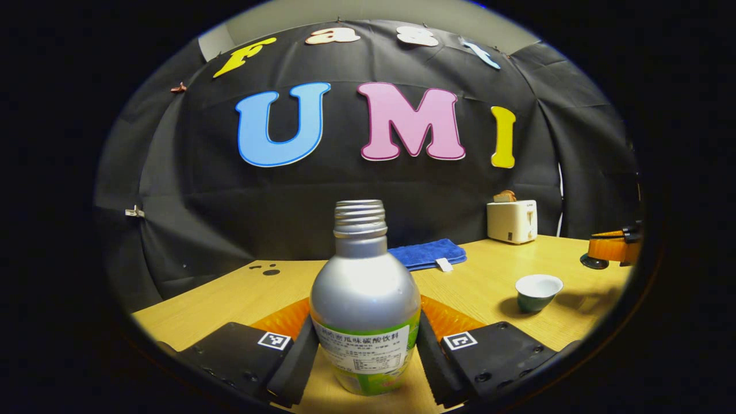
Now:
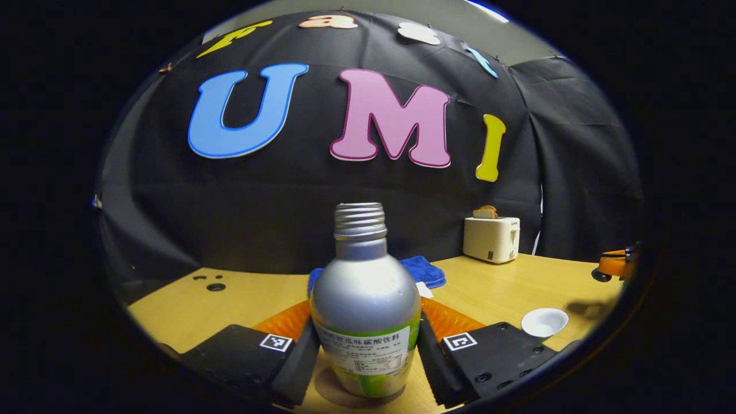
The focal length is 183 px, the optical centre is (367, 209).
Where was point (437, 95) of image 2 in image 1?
[445, 95]
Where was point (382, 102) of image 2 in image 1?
[397, 110]
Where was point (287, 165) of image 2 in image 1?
[329, 169]
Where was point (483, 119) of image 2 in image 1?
[491, 112]
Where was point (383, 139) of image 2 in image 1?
[403, 140]
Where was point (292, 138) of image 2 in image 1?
[329, 147]
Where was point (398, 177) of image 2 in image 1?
[421, 171]
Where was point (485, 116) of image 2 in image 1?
[493, 108]
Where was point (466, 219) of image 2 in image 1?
[487, 205]
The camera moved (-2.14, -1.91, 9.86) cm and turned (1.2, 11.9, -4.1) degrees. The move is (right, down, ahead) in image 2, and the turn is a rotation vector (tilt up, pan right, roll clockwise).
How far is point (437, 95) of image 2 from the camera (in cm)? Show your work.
Match in image 1: (445, 95)
Lens distortion: too large to triangulate
Estimated depth ~ 43.5 cm
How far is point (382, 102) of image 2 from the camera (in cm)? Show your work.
Match in image 1: (397, 110)
Lens distortion: too large to triangulate
Estimated depth ~ 39.6 cm
